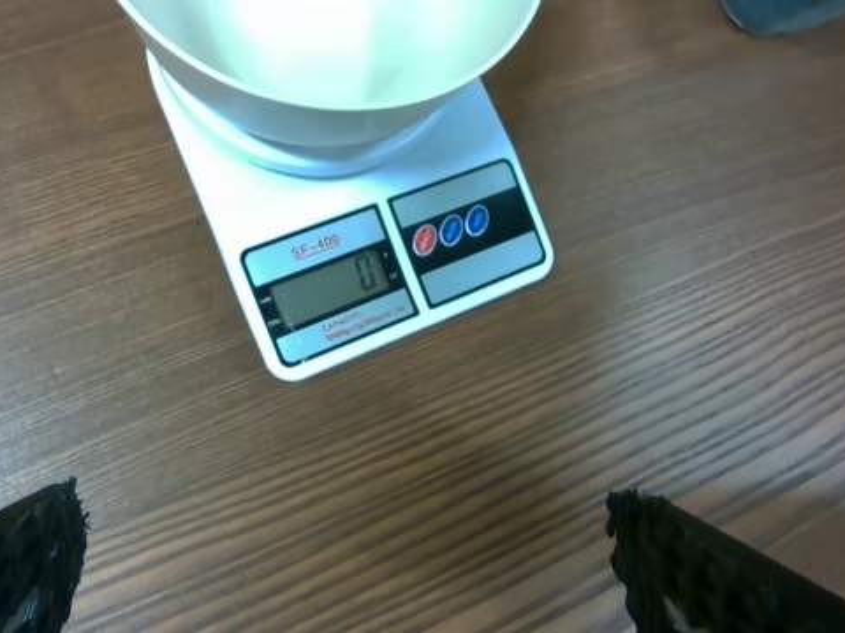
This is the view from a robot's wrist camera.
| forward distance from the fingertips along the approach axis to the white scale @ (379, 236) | 7 inches |
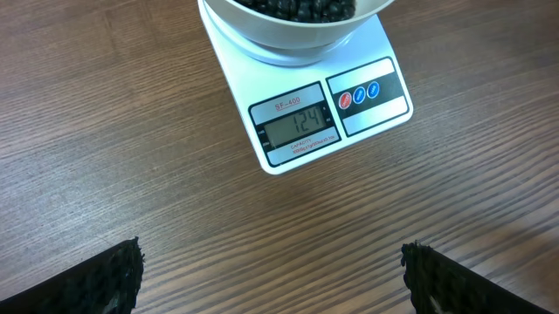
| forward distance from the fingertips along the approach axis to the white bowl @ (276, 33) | 5 inches |
